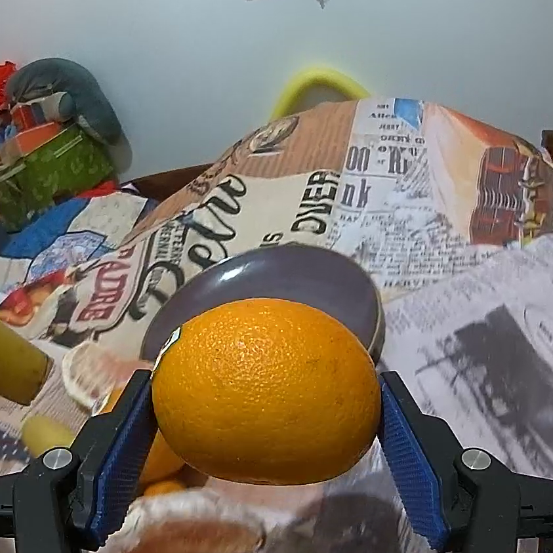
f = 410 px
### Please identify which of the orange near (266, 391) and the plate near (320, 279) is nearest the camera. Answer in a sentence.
In the depth comparison of the orange near (266, 391) and the plate near (320, 279), the closer one is the orange.

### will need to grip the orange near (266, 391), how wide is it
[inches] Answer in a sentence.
The estimated width of the orange near (266, 391) is 2.2 in.

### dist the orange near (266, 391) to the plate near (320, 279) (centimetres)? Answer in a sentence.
A straight line from the orange near (266, 391) to the plate near (320, 279) would be 26.3 cm long.

